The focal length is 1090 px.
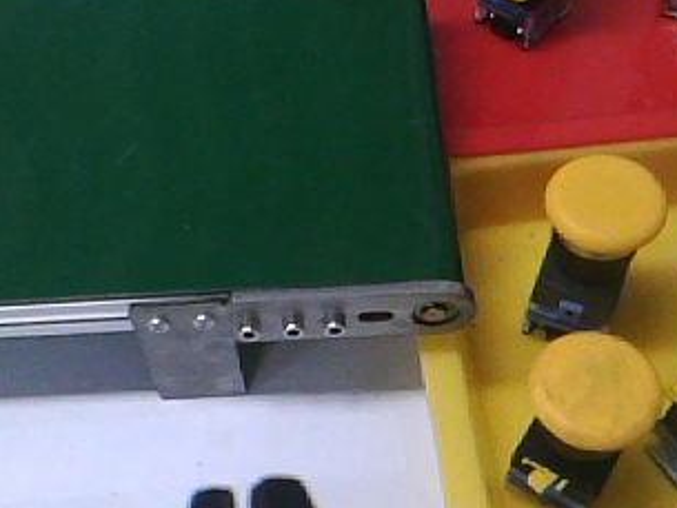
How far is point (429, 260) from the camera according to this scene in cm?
36.1

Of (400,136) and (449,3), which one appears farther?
(449,3)

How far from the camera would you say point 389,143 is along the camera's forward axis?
38.8cm

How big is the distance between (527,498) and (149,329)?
0.144 metres

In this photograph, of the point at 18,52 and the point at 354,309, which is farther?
the point at 18,52

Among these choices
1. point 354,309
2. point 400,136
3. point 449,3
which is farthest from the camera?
point 449,3

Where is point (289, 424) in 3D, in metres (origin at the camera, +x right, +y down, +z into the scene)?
(-0.018, 0.064, 0.408)

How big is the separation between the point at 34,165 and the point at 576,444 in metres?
0.207

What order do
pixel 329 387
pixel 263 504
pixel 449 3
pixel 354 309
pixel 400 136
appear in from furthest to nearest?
pixel 449 3 > pixel 329 387 > pixel 400 136 > pixel 354 309 > pixel 263 504

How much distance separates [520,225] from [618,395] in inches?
5.33

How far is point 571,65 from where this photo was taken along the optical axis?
496mm

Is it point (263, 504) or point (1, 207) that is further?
point (1, 207)

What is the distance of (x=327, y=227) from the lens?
0.369 metres

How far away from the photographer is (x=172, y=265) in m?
0.362

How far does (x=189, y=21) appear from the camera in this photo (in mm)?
422

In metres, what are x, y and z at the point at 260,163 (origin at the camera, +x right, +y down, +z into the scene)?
(-0.027, -0.032, 0.385)

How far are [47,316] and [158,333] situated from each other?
0.124 ft

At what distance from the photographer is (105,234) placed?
0.369 metres

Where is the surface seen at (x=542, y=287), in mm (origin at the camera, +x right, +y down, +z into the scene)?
(73, 12, 403)

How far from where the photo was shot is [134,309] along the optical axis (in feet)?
1.171

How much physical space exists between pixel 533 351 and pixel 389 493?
0.078m

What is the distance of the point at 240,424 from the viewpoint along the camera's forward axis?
408mm

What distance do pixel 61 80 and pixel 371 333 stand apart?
0.501 ft
